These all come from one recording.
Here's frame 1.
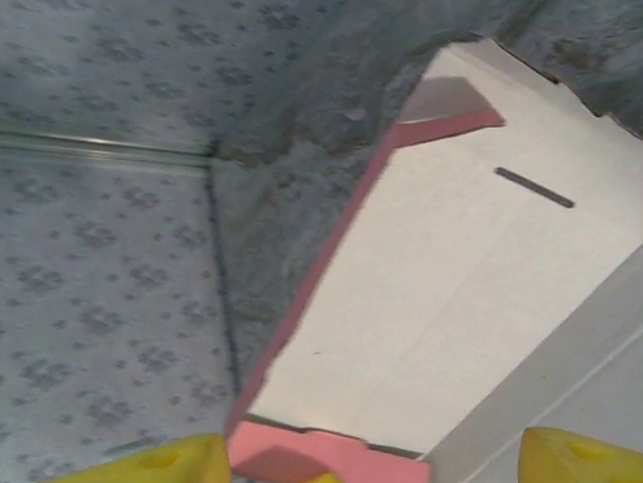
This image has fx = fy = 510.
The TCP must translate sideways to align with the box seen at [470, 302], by 4.7 cm right.
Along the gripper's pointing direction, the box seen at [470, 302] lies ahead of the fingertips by 13.6 cm.
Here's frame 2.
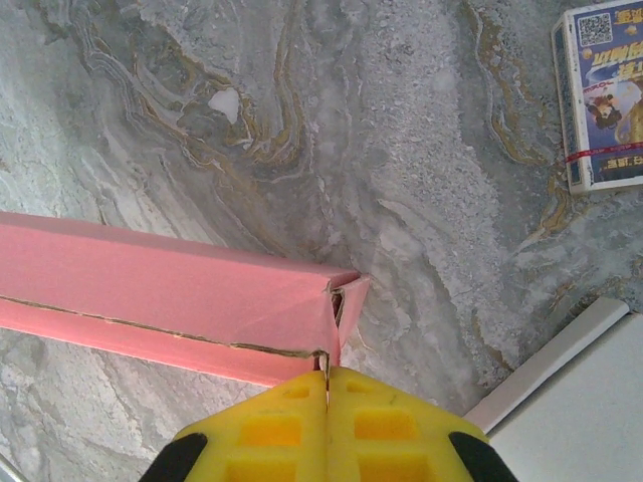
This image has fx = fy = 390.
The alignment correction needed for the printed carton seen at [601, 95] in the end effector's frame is 13.3 cm right and 5.6 cm up.
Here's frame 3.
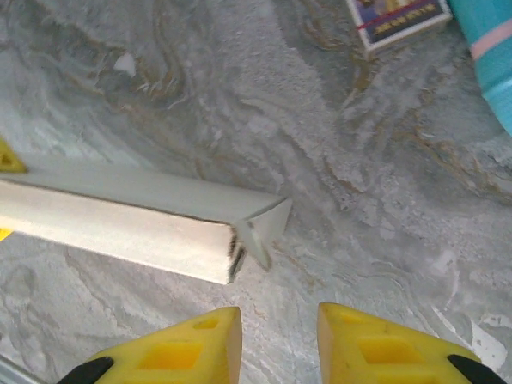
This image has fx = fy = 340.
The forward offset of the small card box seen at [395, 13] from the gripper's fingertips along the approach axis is 19.5 cm.
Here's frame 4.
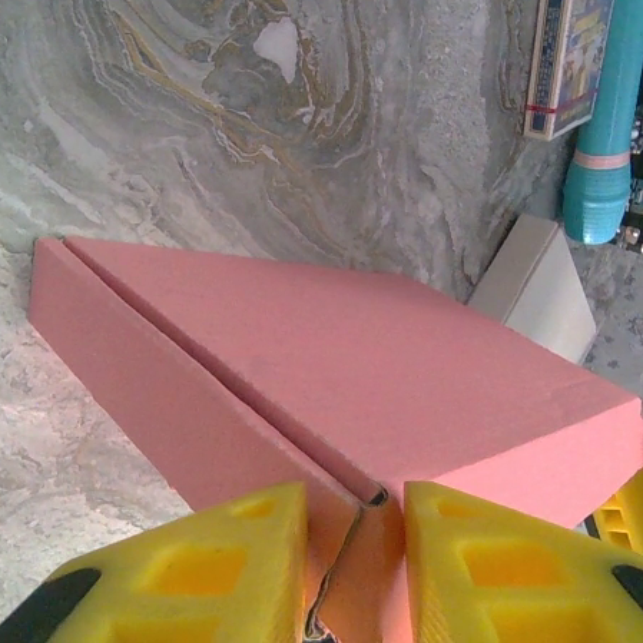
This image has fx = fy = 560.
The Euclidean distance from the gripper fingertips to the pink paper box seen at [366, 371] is 5.3 cm.
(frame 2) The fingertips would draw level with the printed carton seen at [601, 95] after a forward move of 12.8 cm.
